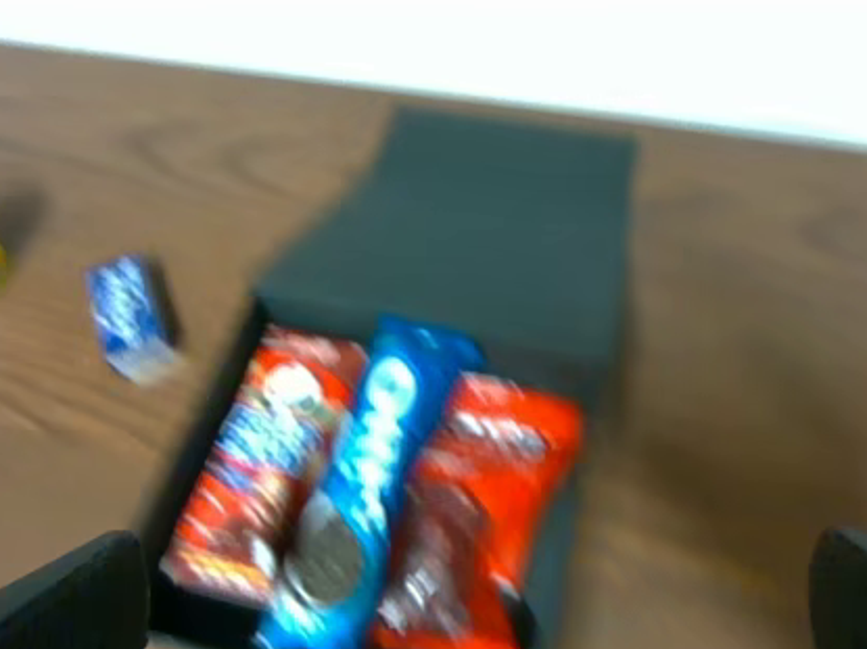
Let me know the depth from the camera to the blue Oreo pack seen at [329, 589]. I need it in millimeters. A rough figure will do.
Approx. 296 millimetres.

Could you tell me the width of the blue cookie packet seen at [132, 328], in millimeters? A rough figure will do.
Approx. 43 millimetres.

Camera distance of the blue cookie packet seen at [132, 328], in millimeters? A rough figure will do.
Approx. 432 millimetres.

